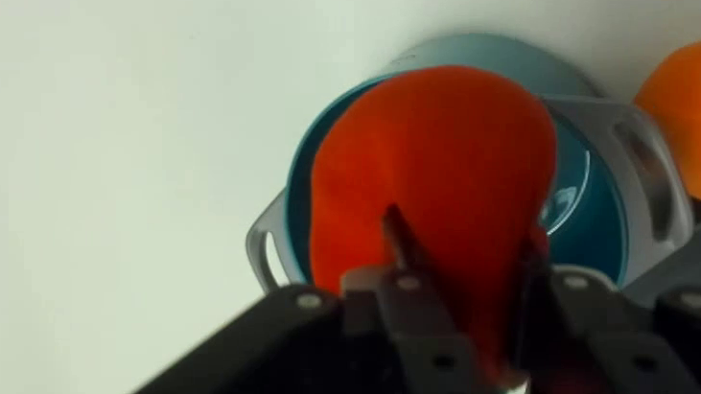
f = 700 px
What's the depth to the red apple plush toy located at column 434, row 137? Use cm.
~16.7 cm.

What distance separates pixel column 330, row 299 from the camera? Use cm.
~12.2 cm.

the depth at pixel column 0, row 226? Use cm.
~42.8 cm.

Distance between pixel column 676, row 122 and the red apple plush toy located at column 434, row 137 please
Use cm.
~11.5 cm.

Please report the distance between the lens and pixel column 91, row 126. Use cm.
~37.2 cm.

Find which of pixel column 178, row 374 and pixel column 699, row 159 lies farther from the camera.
Pixel column 699, row 159.

